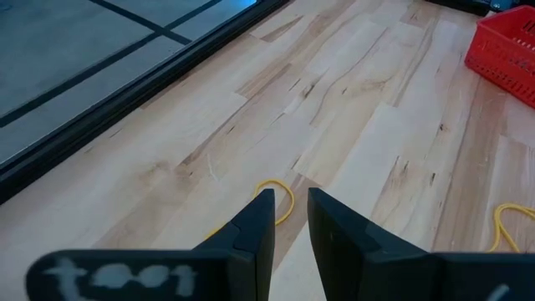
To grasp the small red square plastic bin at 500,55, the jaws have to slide right.
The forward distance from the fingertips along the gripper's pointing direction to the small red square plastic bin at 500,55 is 260 millimeters.
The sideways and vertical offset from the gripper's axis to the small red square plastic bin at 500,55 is 277 millimeters to the right and 56 millimeters up.
